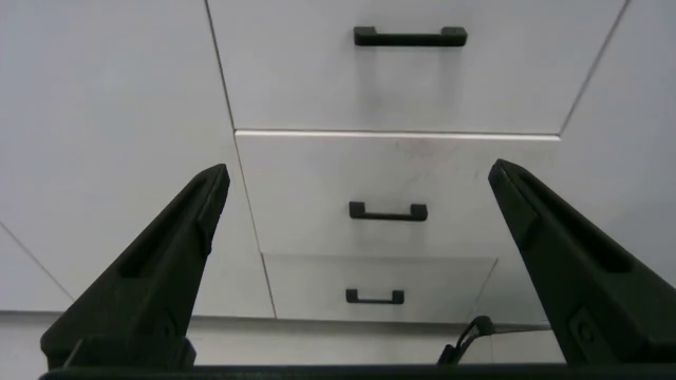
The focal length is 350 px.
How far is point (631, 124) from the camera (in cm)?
36.8
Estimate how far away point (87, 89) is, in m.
0.365
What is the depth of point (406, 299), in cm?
60.6
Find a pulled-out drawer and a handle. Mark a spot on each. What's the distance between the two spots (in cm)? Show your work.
Pulled-out drawer: at (327, 288), depth ~ 58.7 cm
Handle: at (451, 38), depth ~ 31.1 cm
Gap in the image plane ~ 32.4 cm
Depth gap = 58.7 - 31.1 = 27.6 cm
Straight-line distance = sqrt(gap in the image plane**2 + depth gap**2) = sqrt(32.4**2 + 27.6**2) = 42.6 cm
